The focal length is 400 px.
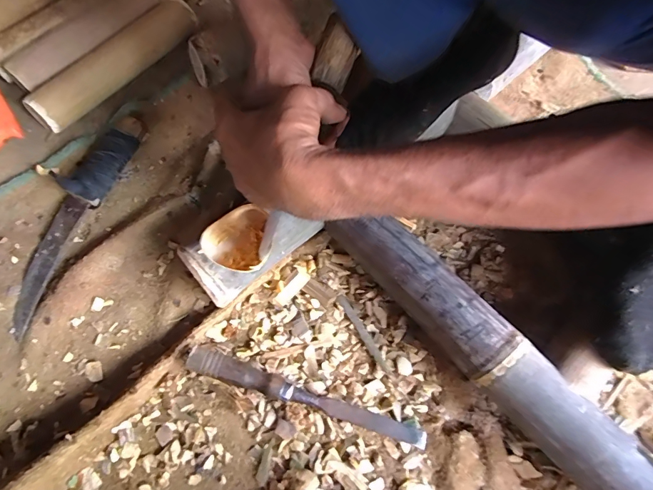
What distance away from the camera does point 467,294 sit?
15.90 inches

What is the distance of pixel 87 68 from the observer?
517 mm

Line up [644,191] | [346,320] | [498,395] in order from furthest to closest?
[346,320] > [498,395] > [644,191]

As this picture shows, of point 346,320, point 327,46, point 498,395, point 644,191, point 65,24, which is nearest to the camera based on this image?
point 644,191

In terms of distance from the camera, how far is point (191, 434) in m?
0.388

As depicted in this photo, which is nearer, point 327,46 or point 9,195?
point 327,46

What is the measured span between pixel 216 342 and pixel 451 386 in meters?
0.248

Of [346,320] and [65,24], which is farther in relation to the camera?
[65,24]

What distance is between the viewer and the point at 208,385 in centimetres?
41.1

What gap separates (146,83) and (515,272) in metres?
0.550

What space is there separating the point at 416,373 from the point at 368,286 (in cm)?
10.4

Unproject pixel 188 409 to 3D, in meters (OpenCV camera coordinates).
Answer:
(-0.142, 0.168, 0.399)

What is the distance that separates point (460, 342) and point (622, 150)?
0.220 meters

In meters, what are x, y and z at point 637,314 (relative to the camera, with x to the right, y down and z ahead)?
(0.266, 0.061, 0.376)

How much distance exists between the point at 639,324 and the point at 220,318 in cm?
39.1

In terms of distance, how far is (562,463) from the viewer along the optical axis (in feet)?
1.251

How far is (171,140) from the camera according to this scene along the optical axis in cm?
53.3

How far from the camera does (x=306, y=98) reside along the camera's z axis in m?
0.296

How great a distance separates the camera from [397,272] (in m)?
0.417

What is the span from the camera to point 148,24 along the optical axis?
55.7cm

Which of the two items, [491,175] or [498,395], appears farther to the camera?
[498,395]

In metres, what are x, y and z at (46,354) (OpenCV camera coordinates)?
(-0.303, 0.118, 0.408)

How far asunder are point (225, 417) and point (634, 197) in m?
0.373
